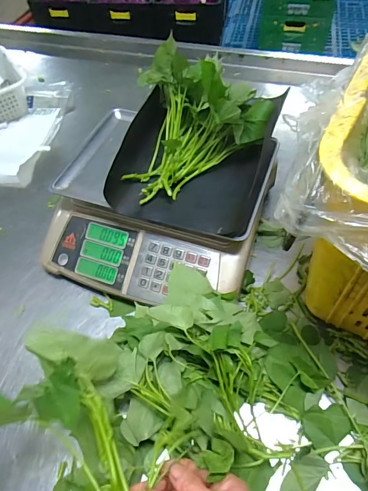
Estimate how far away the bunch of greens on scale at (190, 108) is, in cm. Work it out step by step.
Opposite edges: (219, 60), (122, 181)
Actual size ≈ 24.3 cm
Size in pixels = √((219 − 122)² + (181 − 60)²) = 155 px
Focal length ≈ 360 px
Distance from the camera = focal length × actual size ÷ size in pixels = 360 × 24.3 ÷ 155 = 56.4 cm
